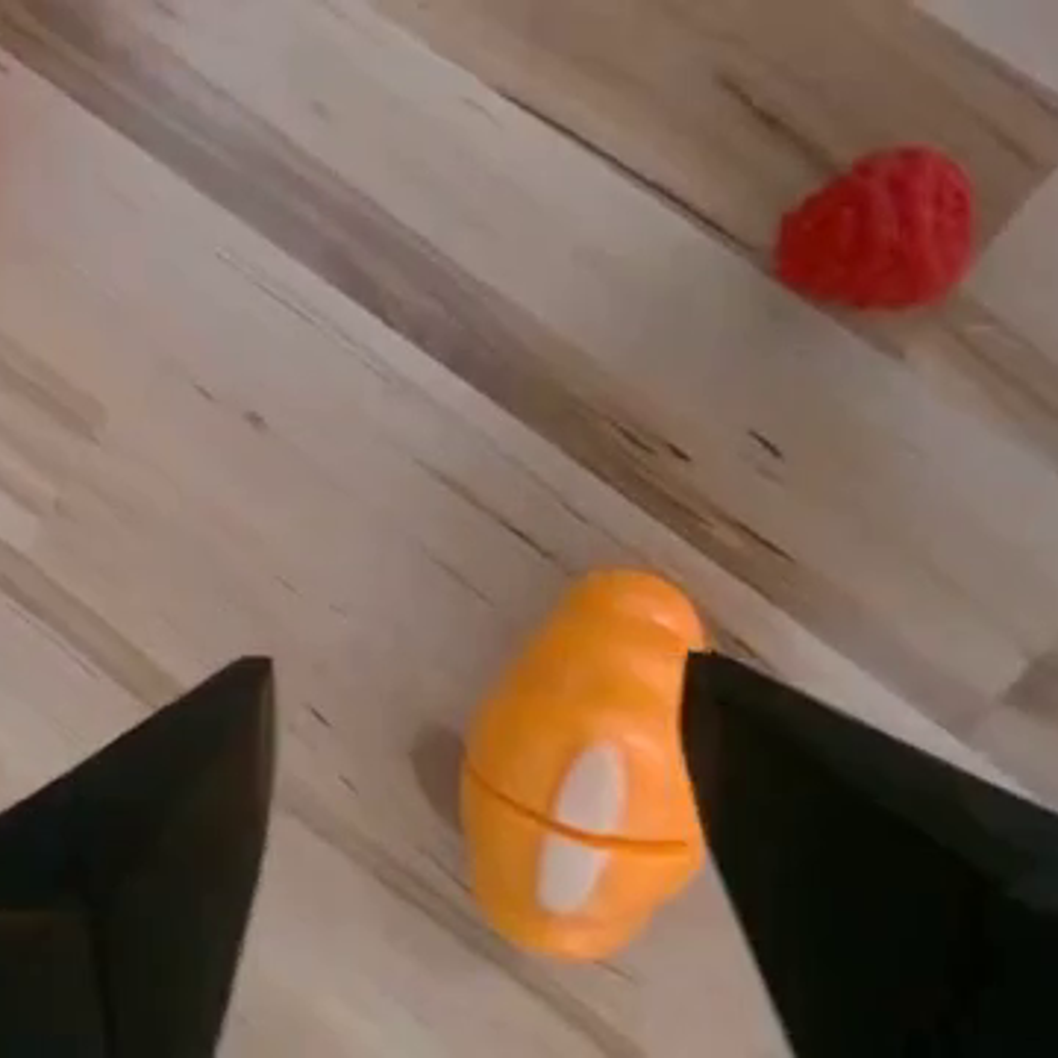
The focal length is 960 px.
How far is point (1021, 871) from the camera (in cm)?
5.9
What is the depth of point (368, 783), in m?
0.197
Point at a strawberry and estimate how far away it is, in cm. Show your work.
Pixel: (874, 236)
Opposite edges: (874, 154), (874, 307)
Size in pixels = 307 − 154 = 153 px
Actual size ≈ 2.2 cm
Distance = focal length × actual size / size in pixels = 960 × 2.2 / 153 = 13.8 cm
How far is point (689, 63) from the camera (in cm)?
15.5
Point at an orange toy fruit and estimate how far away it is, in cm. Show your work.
Pixel: (580, 827)
Opposite edges: (579, 956), (585, 577)
Size in pixels = √((585 − 579)² + (956 − 577)²) = 379 px
Actual size ≈ 6.4 cm
Distance = focal length × actual size / size in pixels = 960 × 6.4 / 379 = 16.2 cm
